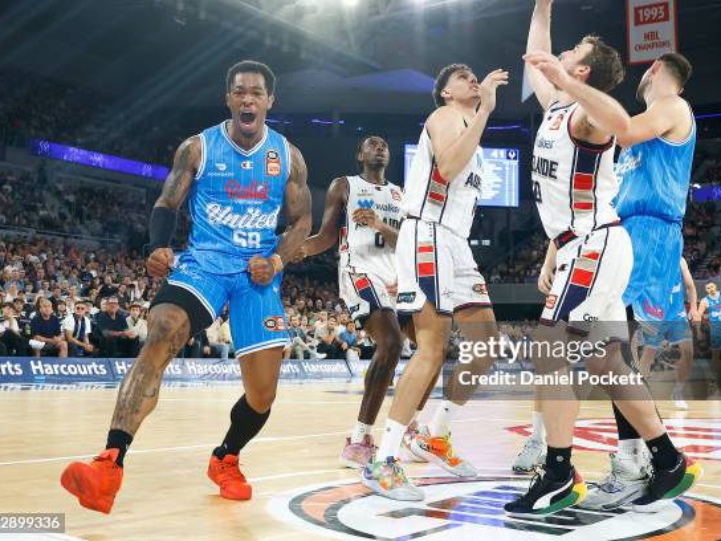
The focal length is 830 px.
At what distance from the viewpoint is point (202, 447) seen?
5735mm

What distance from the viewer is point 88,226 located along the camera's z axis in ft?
85.1

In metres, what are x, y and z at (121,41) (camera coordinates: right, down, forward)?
(-7.72, -7.38, 26.92)

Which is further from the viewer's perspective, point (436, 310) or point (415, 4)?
point (415, 4)

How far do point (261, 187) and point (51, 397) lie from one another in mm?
7433

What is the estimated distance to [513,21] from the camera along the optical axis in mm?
24108

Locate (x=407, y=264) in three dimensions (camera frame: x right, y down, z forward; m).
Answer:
(0.25, -0.03, 4.44)

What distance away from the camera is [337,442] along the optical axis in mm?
6155

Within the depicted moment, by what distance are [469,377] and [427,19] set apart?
16934 mm

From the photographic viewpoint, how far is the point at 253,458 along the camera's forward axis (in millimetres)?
5144

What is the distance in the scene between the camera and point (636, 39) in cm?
1587

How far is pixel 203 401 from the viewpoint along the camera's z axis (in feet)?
34.3

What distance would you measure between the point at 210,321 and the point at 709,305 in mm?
12249

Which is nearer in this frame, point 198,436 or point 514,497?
point 514,497

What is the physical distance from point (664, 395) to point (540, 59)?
1036 centimetres

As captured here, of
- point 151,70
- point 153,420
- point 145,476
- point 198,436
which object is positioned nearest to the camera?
point 145,476

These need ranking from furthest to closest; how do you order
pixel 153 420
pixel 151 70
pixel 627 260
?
pixel 151 70
pixel 153 420
pixel 627 260

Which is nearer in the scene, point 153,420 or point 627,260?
point 627,260

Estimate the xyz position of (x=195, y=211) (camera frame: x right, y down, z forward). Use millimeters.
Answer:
(-830, -297, 4189)

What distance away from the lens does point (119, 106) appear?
29801 mm

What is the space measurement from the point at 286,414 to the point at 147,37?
2080 cm

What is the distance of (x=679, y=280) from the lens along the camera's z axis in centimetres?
469

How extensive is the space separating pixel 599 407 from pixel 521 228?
79.3 ft
